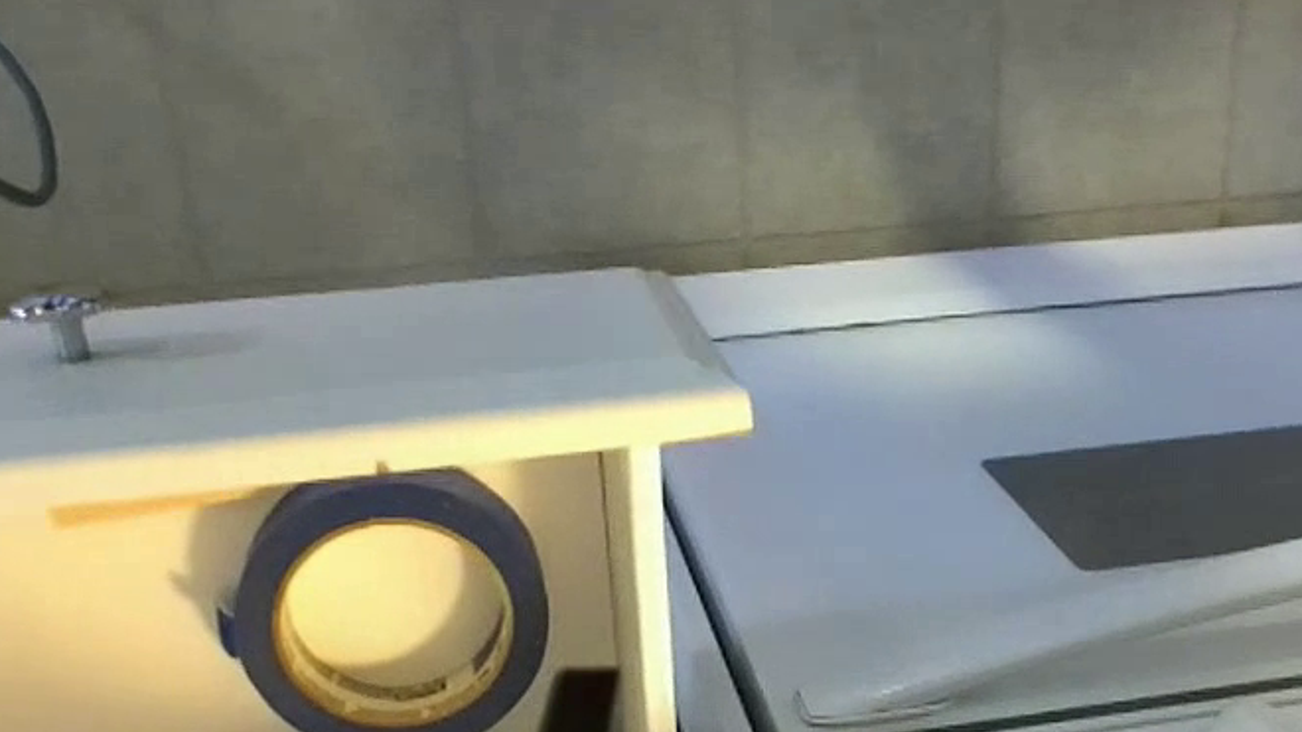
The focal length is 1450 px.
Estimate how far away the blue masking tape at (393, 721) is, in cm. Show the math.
Actual size ~ 11.0 cm
Edge pixels: (222, 633), (548, 601)
Size in pixels = sqrt((548 - 222)**2 + (633 - 601)**2) = 328 px
Depth = focal length * actual size / size in pixels = 1450 * 11.0 / 328 = 48.6 cm
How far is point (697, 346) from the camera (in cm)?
42.1
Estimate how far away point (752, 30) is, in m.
1.200
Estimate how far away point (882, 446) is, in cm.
83.1
